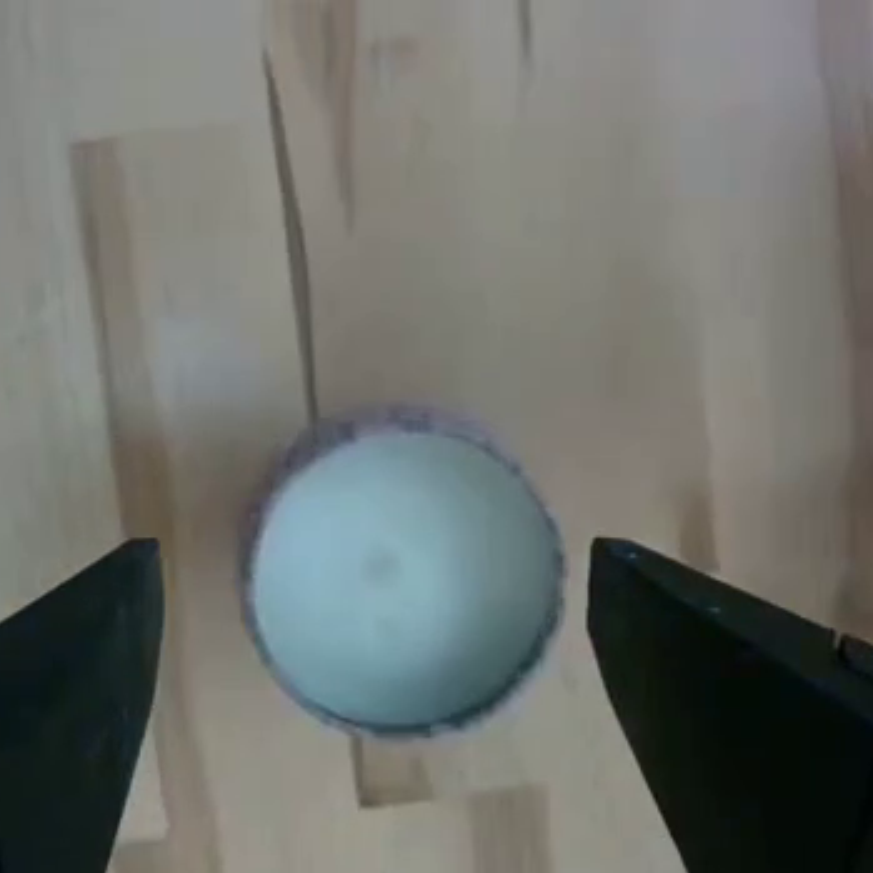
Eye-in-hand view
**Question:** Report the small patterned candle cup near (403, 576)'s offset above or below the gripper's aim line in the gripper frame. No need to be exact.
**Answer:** down 2 centimetres

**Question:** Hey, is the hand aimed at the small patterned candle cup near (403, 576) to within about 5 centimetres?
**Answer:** yes

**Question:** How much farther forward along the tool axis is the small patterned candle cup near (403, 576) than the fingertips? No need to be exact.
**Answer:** approx. 4 centimetres

